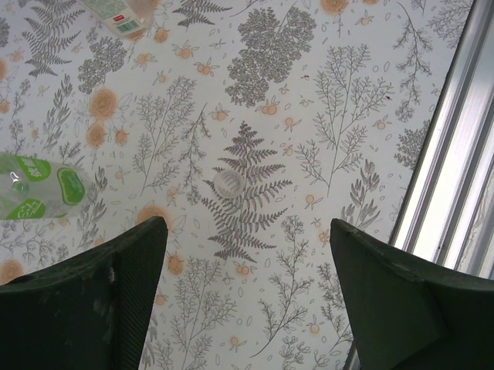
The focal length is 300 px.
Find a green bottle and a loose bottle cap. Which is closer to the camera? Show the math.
Green bottle: at (38, 193), depth ≈ 30.3 cm
Loose bottle cap: at (229, 183), depth ≈ 34.8 cm
Depths: 30.3 < 34.8
Closer: green bottle
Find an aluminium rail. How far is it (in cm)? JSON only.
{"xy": [455, 154], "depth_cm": 30.0}
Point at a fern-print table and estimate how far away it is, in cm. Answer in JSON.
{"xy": [324, 116], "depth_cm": 33.1}
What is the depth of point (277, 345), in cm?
32.3
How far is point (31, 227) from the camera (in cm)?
40.4
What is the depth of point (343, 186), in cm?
32.1
